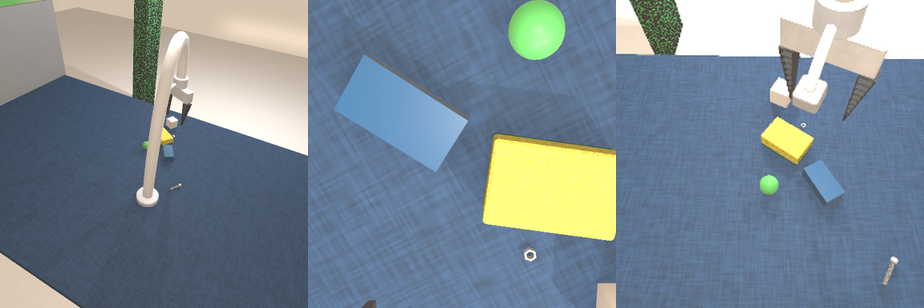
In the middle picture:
Prompt: How far away from the viewer does the block at [401, 112] sit? Answer in centimetres. A rough figure will do.
Response: 24 centimeters

Prompt: How far away from the viewer does the ball at [536, 29] sit? Answer in centimetres. A rough figure will do.
Response: 21 centimeters

Prompt: How far away from the viewer does the point at [410, 104] sit? Answer in centimetres. A rough figure will do.
Response: 24 centimeters

